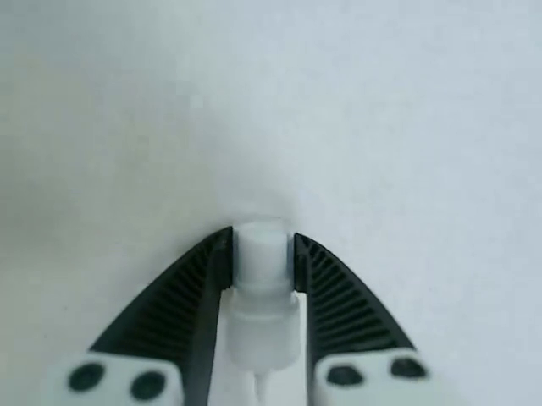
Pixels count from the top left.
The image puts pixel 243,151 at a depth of 12.8 centimetres.
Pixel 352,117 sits 13.1 centimetres from the camera.
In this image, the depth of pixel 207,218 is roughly 13.1 centimetres.
